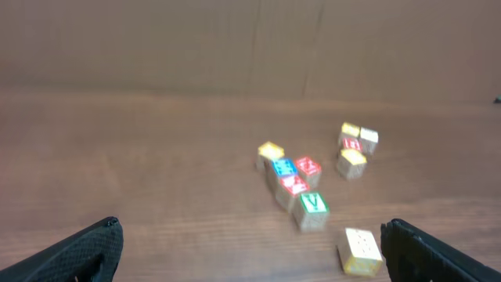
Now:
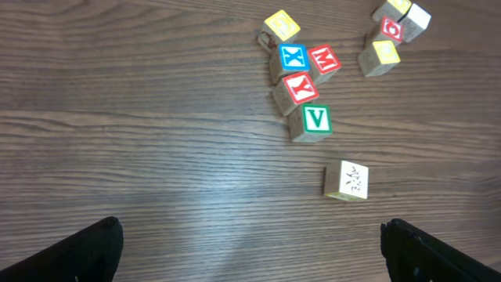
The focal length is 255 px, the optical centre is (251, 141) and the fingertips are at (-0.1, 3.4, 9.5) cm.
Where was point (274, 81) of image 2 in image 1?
[273, 187]
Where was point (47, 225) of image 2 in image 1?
out of view
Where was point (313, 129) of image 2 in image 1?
[313, 211]
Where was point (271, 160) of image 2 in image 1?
[285, 246]
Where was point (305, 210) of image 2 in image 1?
out of view
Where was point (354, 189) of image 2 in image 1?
[365, 250]
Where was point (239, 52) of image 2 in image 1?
[243, 176]
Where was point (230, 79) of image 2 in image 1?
[239, 192]
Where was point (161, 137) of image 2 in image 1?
[189, 236]
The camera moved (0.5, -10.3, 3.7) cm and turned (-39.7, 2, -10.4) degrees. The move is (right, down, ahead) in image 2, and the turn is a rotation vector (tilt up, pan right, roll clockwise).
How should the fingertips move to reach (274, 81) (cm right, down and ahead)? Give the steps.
In image 1: (273, 187)
Lens distortion: small
With the camera's turn undone = (273, 187) rotated by (39.7, -2, 10.4) degrees = (274, 1)
Parallax in y = 1 − 81 = -80 px
Pixels from centre = 1 − 141 = -140 px
Depth = (focal length × move down − pixels from centre × move ahead) / parallax = (255 × (-10.3) − (-140) × 3.7) / (-80) = (-2626.5 − (-518)) / (-80) = -2108.5 / (-80) = 26.4 cm
Right of the camera = (x − centre x) × depth / focal length = (274 − 251) × 26.4 / 255 = 2.4 cm
Down from the camera = (y − centre y) × depth / focal length = (81 − 141) × 26.4 / 255 = -6.2 cm
From the fingertips = (right, down, depth) − fingertips = (2.4, -6.2, 26.4) − (-0.1, 3.4, 9.5) = (2.5, -9.6, 16.9) cm
Would the fingertips close on that exact spot? no
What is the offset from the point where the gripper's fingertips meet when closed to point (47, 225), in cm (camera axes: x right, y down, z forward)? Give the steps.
In image 1: out of view, so can't triangulate
Depth by eye ≈ 18.9 cm
Right of the camera ≈ -15.3 cm
Down from the camera ≈ 6.3 cm
From the fingertips = (right, down, depth) − fingertips = (-15.3, 6.3, 18.9) − (-0.1, 3.4, 9.5) = (-15.2, 2.9, 9.4) cm
Would the fingertips close on that exact spot? no
